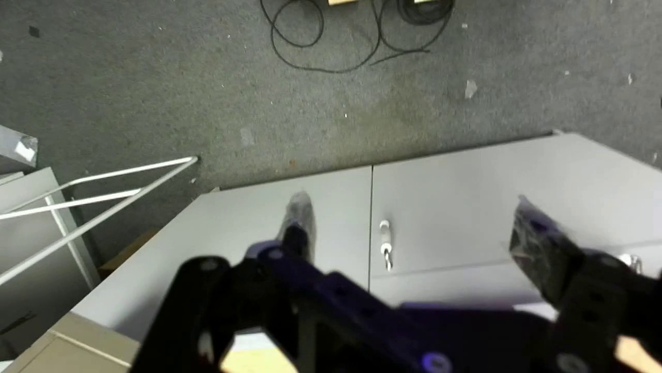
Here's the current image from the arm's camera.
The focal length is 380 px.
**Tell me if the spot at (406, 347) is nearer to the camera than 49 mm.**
No.

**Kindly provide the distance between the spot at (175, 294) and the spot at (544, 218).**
~131 mm

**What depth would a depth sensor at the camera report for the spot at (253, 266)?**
115 mm, roughly.

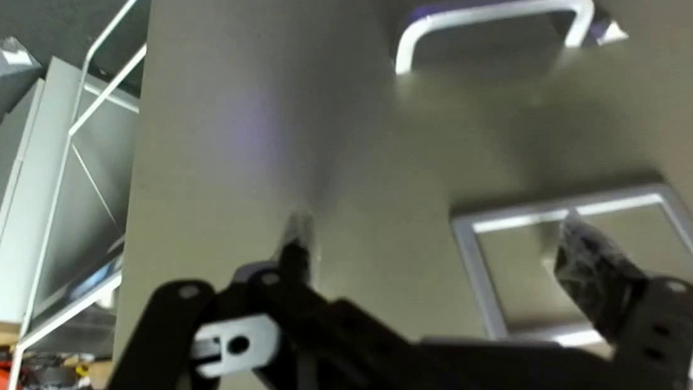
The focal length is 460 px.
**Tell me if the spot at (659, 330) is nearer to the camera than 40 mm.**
No.

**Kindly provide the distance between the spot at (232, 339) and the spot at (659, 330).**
~92 mm

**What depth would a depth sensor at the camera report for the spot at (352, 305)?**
97 mm, roughly.

